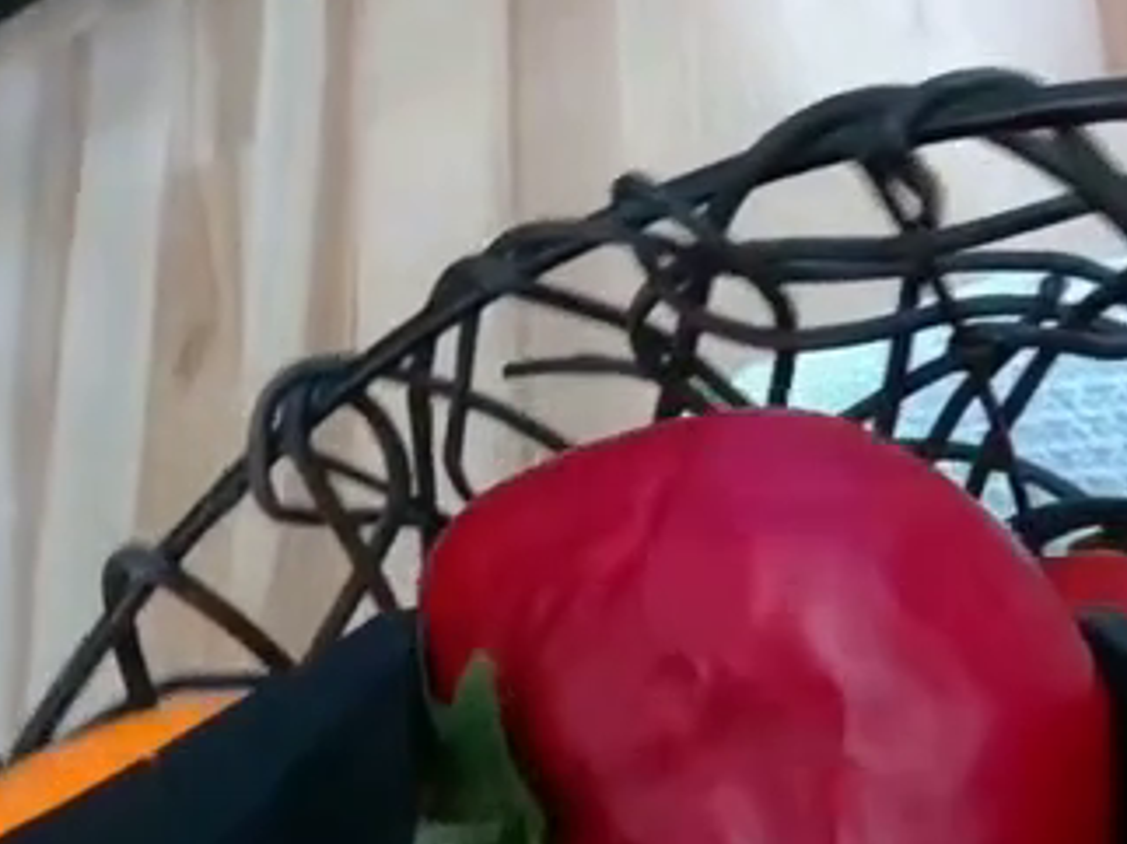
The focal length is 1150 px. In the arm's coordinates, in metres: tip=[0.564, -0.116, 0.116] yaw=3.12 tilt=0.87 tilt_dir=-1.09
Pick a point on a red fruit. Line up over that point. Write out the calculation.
Red fruit: pixel (761, 730)
Going straight down, the gripper lands at: (784, 687)
Error right in the image ~ 0.008 m
Error up in the image ~ -0.008 m
Image right, in the arm's axes = (cos(yaw), sin(yaw)) = (cos(3.12), sin(3.12)) = (-1.000, 0.022)
Image up, in the arm's axes = (-sin(yaw), cos(yaw)) = (-0.022, -1.000)
Move = error right * image right + error up * image up = 0.008 * (-1.000, 0.022) + (-0.008) * (-0.022, -1.000) = (-0.008, 0.008) m
Target = tip + move = (0.564, -0.116) + (-0.008, 0.008) = (0.556, -0.108) m
Length of the move = sqrt((-0.008)**2 + 0.008**2) = 0.011 m
Lined up before moving (within 0.02 m)? 0.011 < 0.02, so yes
